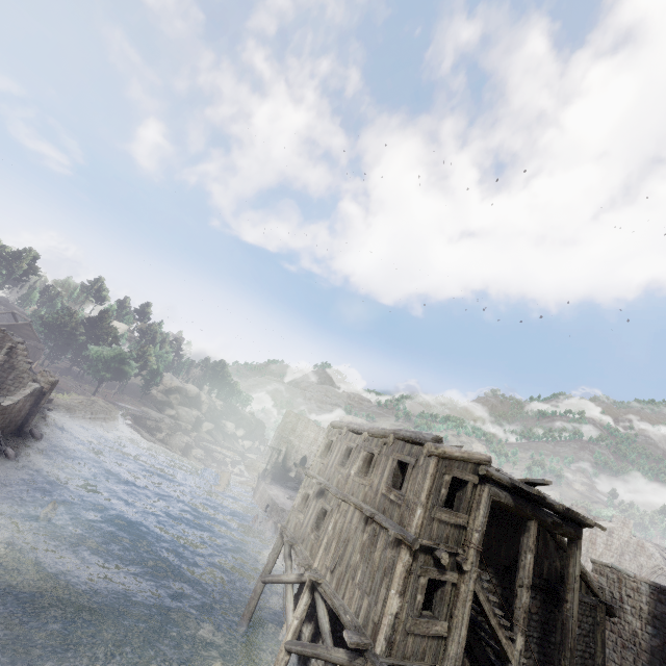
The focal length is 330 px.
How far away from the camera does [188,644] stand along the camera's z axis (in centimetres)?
1353

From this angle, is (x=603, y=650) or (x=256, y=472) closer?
(x=603, y=650)

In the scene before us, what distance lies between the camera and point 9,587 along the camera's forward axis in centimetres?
1263

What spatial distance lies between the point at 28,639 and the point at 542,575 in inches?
734

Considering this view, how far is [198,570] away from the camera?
64.6 ft

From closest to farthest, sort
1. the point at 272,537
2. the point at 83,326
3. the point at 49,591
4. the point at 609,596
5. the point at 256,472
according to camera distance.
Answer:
the point at 49,591
the point at 609,596
the point at 272,537
the point at 256,472
the point at 83,326

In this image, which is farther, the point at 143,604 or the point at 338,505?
the point at 143,604

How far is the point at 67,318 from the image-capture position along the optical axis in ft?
240

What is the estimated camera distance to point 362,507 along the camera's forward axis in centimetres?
1186

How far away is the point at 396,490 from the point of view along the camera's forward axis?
423 inches

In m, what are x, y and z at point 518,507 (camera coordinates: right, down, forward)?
(6.06, 5.69, 10.87)

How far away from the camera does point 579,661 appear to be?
523 inches

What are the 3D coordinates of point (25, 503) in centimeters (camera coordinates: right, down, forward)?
(-1763, 976, 1909)

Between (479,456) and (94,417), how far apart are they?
5379cm

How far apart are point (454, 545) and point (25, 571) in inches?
679

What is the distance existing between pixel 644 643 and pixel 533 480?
54.7ft

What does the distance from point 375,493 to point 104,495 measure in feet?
79.0

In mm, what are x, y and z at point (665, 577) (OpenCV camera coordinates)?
(40874, 30000, 40938)

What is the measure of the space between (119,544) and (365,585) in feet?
55.1

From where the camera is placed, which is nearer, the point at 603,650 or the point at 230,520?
the point at 603,650

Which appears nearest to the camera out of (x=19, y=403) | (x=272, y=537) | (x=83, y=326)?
(x=19, y=403)

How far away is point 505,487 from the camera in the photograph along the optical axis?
39.1 feet

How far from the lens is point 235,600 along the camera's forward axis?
18.0 meters
